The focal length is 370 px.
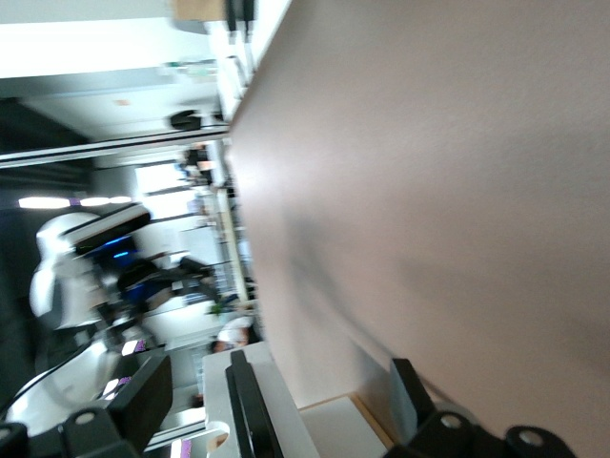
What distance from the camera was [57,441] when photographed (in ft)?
0.324

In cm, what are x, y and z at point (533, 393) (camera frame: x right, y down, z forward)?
(12.7, 9.2, 20.5)

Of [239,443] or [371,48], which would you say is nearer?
[239,443]

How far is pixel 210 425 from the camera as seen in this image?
0.326 meters

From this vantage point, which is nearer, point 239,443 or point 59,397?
point 239,443

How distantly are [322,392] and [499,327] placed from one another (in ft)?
1.888

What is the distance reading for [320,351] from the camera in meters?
0.665

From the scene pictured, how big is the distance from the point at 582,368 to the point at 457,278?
89mm

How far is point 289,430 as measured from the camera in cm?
27.3

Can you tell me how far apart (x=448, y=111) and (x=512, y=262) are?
0.098 m

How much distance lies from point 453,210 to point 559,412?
0.408 feet

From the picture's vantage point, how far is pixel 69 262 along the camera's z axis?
47.9 centimetres

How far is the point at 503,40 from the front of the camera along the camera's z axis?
178 mm

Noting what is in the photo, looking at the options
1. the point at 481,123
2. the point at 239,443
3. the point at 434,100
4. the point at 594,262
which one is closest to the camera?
the point at 594,262

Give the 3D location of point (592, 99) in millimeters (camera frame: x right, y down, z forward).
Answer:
(114, -52, 146)

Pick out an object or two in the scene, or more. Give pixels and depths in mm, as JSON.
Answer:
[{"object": "handle", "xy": [250, 409], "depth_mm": 267}]

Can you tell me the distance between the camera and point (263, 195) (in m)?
0.909

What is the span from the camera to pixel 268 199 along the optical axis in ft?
2.833
